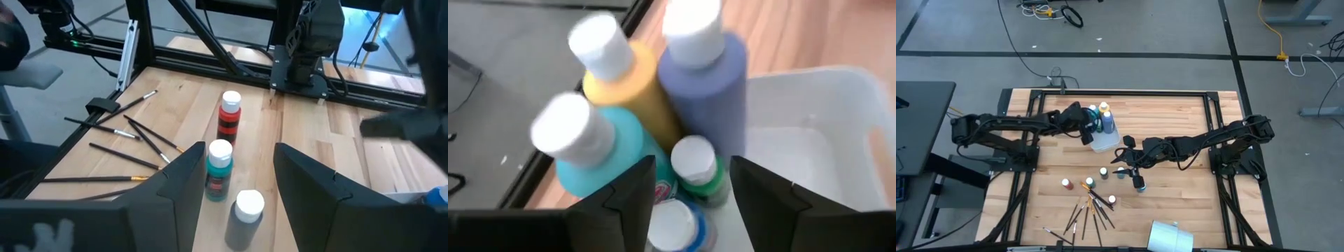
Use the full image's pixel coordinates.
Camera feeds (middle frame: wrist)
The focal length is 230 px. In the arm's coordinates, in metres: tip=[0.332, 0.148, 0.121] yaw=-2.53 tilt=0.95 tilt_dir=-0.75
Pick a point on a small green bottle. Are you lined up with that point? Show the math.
Small green bottle: at (696, 168)
Spot straight below the gripper: (710, 196)
Error right in the image ~ -0.002 m
Error up in the image ~ 0.008 m
Image right, in the arm's axes = (cos(yaw), sin(yaw)) = (cos(-2.53), sin(-2.53)) = (-0.819, -0.574)
Image up, in the arm's axes = (-sin(yaw), cos(yaw)) = (0.574, -0.819)
Move = error right * image right + error up * image up = -0.002 * (-0.819, -0.574) + 0.008 * (0.574, -0.819) = (0.006, -0.005) m
New position = tip + move = (0.332, 0.148) + (0.006, -0.005) = (0.338, 0.143) m
Length of the move = sqrt(0.006**2 + (-0.005)**2) = 0.008 m
Lined up (within 0.02 m)? 0.008 < 0.02, so yes
